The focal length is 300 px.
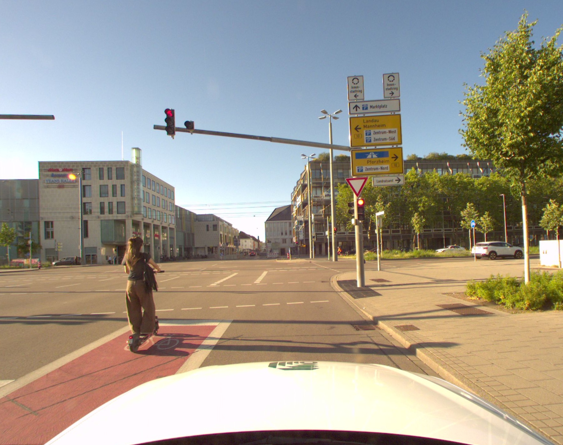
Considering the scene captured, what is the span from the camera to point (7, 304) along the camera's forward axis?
9.07m

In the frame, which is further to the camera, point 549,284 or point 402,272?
point 402,272

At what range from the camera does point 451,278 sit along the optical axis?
1215 cm

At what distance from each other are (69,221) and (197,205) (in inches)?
1712

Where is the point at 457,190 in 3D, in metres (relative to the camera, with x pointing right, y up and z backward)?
(35.39, 6.22, -60.00)

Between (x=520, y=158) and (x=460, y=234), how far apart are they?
7003 cm

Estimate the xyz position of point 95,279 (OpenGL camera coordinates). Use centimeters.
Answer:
(-1082, -331, -1760)

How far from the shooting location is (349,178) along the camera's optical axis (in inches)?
449

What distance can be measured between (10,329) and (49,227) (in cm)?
6986

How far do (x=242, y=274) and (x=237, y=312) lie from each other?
11161 millimetres

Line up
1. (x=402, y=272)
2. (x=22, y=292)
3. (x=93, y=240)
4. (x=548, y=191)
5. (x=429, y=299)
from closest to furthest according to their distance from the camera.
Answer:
(x=429, y=299)
(x=22, y=292)
(x=402, y=272)
(x=93, y=240)
(x=548, y=191)

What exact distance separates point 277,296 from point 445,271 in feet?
35.1

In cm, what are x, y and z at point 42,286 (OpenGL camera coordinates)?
(-1114, -298, -1419)

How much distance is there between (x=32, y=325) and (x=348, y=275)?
12.5m

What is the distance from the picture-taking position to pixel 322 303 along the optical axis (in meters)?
7.98

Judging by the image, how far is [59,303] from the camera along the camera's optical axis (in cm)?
890

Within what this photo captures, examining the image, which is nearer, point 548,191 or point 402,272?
point 402,272

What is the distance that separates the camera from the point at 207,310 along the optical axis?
24.0 ft

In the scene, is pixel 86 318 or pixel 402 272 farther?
pixel 402 272

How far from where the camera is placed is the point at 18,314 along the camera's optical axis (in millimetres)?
7494

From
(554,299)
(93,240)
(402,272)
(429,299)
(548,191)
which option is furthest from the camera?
(548,191)

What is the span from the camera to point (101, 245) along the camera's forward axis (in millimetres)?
62431

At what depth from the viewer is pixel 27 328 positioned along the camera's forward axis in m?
5.95
